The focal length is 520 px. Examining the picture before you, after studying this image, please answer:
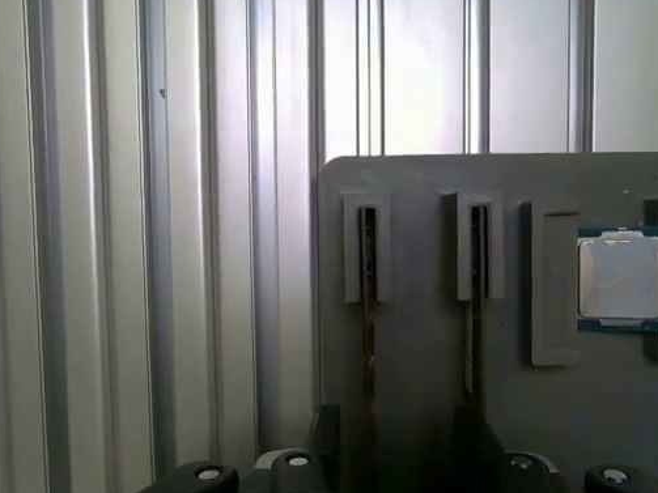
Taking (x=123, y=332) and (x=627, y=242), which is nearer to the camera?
(x=627, y=242)

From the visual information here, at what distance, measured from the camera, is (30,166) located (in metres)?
0.196

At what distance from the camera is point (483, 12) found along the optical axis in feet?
0.615

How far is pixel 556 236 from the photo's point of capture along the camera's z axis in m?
0.174

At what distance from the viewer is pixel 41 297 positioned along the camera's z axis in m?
0.197

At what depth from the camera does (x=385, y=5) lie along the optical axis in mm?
189

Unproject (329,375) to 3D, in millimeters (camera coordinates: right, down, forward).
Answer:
(0, 47, 186)

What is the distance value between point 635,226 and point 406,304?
0.282ft

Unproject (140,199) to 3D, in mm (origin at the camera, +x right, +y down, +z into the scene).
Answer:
(-69, -17, 195)

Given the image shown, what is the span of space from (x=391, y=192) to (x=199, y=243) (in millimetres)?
73

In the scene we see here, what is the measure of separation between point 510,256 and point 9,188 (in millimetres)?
183

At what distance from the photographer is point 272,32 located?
191 mm

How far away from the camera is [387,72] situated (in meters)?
0.189

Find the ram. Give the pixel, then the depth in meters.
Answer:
[369,323], 0.177 meters

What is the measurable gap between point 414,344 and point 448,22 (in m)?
0.118

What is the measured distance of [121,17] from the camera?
0.633 ft
